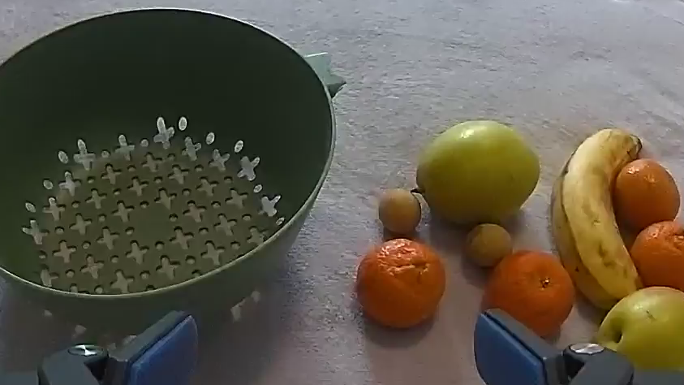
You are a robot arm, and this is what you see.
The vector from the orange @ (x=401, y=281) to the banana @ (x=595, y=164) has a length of 16.0 centimeters.
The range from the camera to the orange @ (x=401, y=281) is 29.4 centimeters.
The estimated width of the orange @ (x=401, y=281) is 4.5 centimeters.
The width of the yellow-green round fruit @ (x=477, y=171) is 6.7 centimeters.
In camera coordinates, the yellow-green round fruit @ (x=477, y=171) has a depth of 32.9 centimeters.
